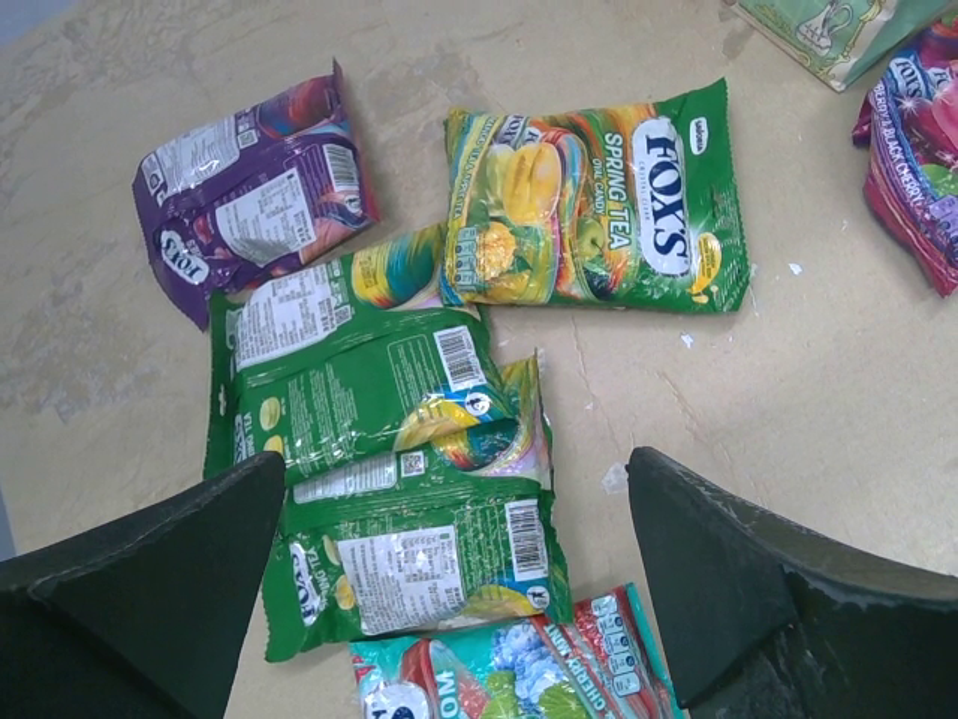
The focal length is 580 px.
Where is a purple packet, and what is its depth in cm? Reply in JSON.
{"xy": [255, 193], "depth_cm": 35.0}
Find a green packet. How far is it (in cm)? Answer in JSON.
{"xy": [606, 205], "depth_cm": 31.1}
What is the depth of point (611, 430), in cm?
31.2
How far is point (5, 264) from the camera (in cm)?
40.6
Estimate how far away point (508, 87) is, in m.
0.37
